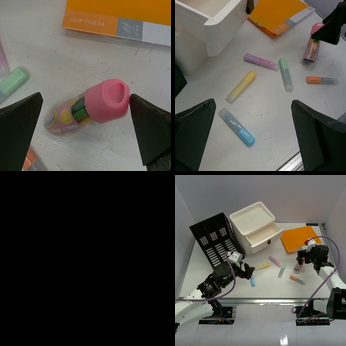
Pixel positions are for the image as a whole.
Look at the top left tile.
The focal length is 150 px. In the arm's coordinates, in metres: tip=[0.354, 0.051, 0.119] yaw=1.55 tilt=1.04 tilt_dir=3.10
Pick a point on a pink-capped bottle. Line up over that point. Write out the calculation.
Pink-capped bottle: at (95, 105)
Going straight down, the gripper lands at: (85, 97)
Error right in the image ≈ 0.010 m
Error up in the image ≈ -0.008 m
Image right, in the arm's axes = (cos(yaw), sin(yaw)) = (cos(1.55), sin(1.55)) = (0.021, 1.000)
Image up, in the arm's axes = (-sin(yaw), cos(yaw)) = (-1.000, 0.021)
Move = error right × image right + error up × image up = 0.010 × (0.021, 1.000) + (-0.008) × (-1.000, 0.021) = (0.008, 0.010) m
Goal = tip + move = (0.354, 0.051) + (0.008, 0.010) = (0.362, 0.061) m
Length of the move = √(0.008² + 0.010²) = 0.013 m
Lined up before moving (within 0.02 m)? 0.013 < 0.02, so yes
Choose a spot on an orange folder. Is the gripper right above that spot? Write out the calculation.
Orange folder: at (137, 5)
Going straight down, the gripper lands at: (85, 97)
Error right in the image ≈ 0.086 m
Error up in the image ≈ 0.158 m
Image right, in the arm's axes = (cos(yaw), sin(yaw)) = (cos(1.55), sin(1.55)) = (0.021, 1.000)
Image up, in the arm's axes = (-sin(yaw), cos(yaw)) = (-1.000, 0.021)
Move = error right × image right + error up × image up = 0.086 × (0.021, 1.000) + 0.158 × (-1.000, 0.021) = (-0.156, 0.089) m
Goal = tip + move = (0.354, 0.051) + (-0.156, 0.089) = (0.198, 0.140) m
Length of the move = √((-0.156)² + 0.089²) = 0.180 m
Lined up (within 0.02 m)? 0.180 ≥ 0.02, so no
